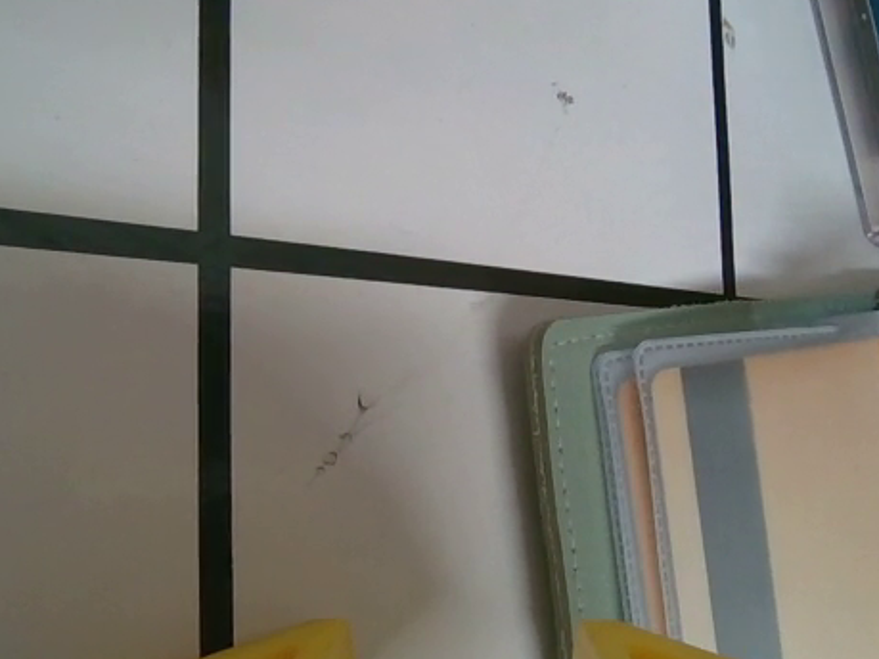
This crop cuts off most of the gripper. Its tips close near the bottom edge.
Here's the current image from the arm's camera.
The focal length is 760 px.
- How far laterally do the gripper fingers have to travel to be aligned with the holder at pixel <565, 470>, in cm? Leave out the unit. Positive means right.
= 1.6
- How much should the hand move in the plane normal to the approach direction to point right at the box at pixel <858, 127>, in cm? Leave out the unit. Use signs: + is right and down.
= (9.4, -4.6)
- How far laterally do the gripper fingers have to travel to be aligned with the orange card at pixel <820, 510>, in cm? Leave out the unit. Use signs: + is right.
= 7.1
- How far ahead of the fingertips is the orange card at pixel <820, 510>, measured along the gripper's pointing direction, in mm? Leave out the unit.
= 54
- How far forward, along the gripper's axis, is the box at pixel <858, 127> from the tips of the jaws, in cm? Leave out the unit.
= 11.7
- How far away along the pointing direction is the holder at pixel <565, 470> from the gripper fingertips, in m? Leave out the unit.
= 0.027
